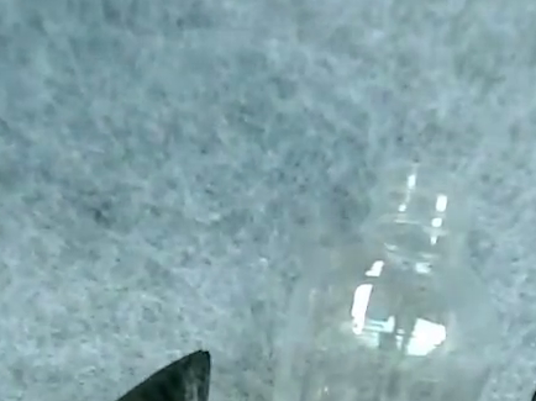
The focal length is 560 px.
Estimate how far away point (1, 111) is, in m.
0.12
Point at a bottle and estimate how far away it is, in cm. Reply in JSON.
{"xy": [384, 343], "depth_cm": 12.9}
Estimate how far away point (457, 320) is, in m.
0.13
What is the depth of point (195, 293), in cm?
13.3
